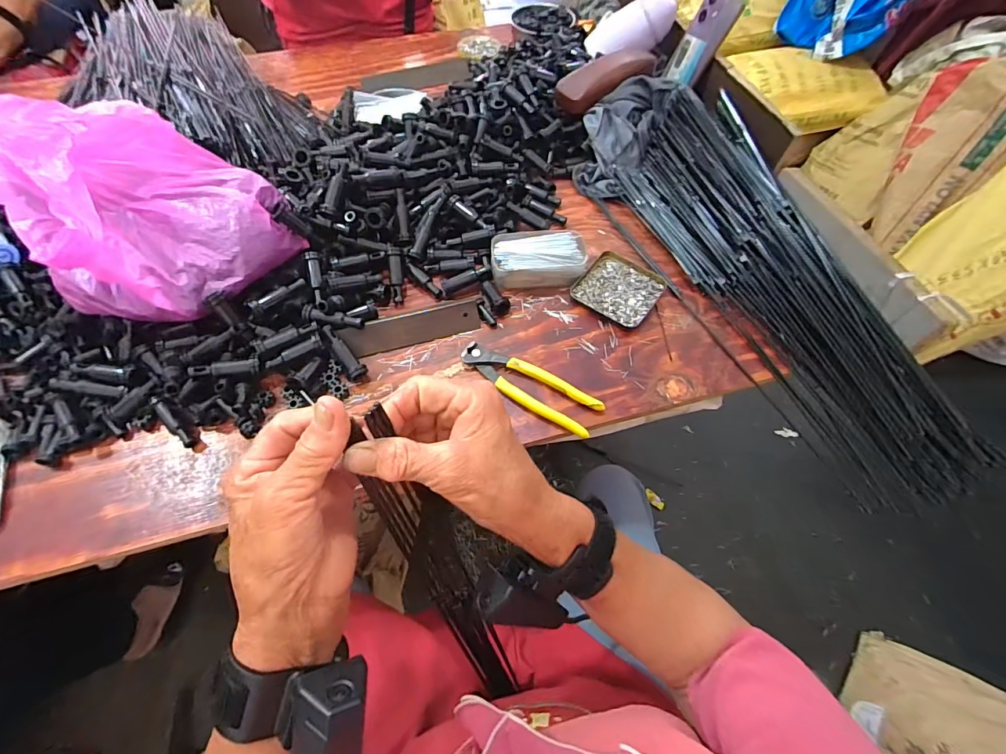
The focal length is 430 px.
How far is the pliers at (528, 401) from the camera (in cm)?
48.7
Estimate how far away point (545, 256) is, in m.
0.545
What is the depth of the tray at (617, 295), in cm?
55.7
